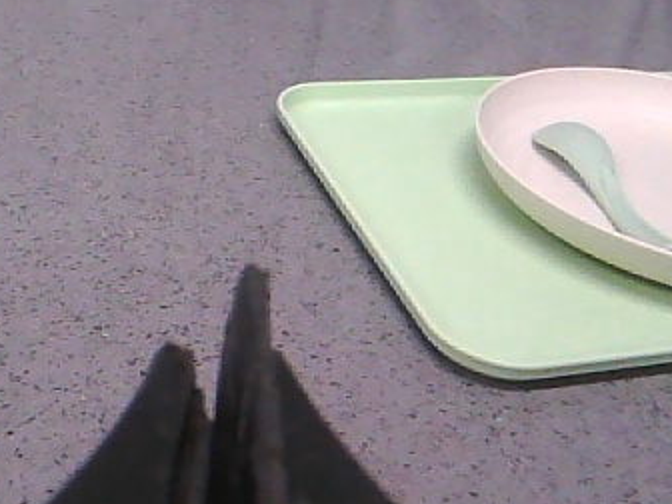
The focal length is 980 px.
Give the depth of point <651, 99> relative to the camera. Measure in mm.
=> 634 millimetres.
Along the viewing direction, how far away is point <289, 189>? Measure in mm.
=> 514 millimetres.
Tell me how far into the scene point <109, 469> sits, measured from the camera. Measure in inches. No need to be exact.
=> 4 inches.
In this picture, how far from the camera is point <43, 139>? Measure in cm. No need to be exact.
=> 52 centimetres.
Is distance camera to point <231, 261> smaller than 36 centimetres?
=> No.
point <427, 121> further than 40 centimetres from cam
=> Yes.
